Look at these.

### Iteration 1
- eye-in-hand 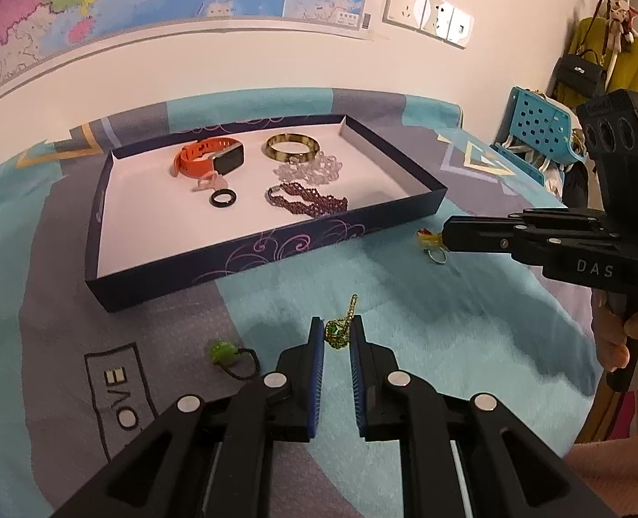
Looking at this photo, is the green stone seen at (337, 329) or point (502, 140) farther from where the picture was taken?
Point (502, 140)
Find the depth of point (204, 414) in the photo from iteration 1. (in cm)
About 6.7 centimetres

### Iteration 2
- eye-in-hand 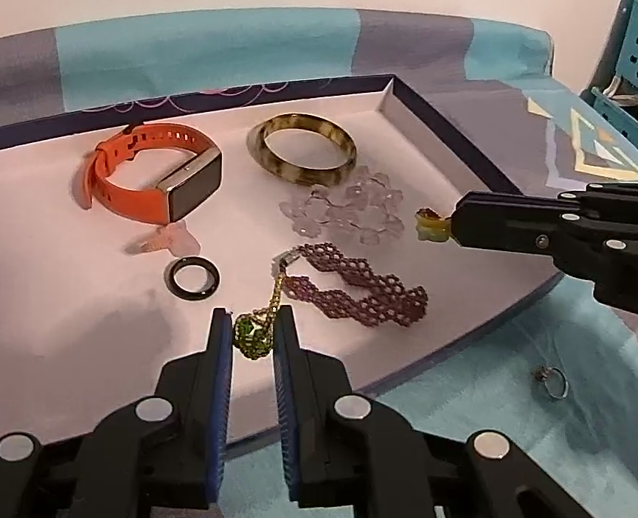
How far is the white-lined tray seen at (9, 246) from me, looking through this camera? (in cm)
About 17.5 centimetres
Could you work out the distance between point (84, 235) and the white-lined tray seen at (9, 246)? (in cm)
About 3.8 centimetres

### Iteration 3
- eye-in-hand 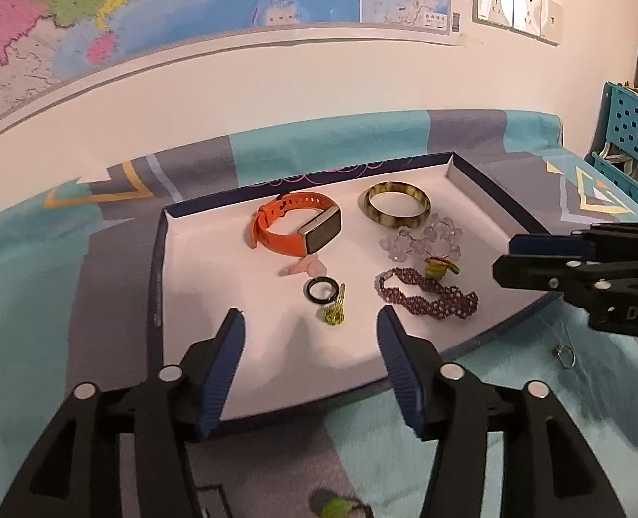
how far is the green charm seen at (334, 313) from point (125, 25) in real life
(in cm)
About 32.0 centimetres

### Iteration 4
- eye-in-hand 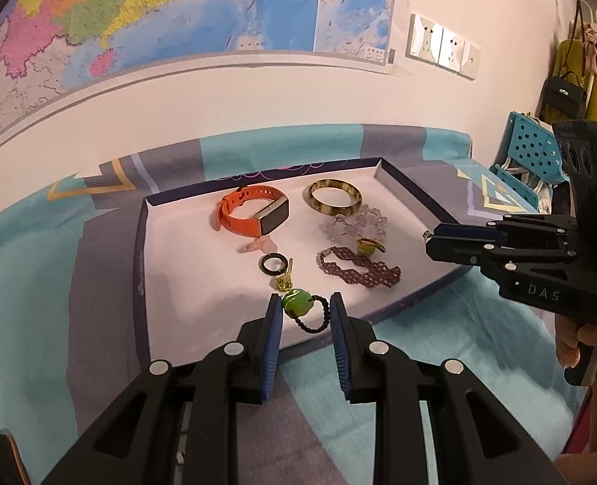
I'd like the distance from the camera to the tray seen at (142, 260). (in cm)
About 17.4 centimetres
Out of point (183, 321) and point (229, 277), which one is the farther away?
Point (229, 277)
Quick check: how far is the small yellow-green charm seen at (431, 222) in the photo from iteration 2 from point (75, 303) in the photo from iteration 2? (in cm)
About 15.3 centimetres
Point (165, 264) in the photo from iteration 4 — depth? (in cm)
About 19.7 centimetres
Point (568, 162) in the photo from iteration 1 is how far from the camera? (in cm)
About 59.4 centimetres
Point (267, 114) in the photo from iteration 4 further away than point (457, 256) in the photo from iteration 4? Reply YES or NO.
YES
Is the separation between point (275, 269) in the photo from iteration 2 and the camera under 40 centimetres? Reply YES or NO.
YES
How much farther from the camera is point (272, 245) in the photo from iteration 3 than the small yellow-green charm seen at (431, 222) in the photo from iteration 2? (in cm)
4.3 centimetres
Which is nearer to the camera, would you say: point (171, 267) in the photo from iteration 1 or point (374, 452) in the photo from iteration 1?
Point (374, 452) in the photo from iteration 1
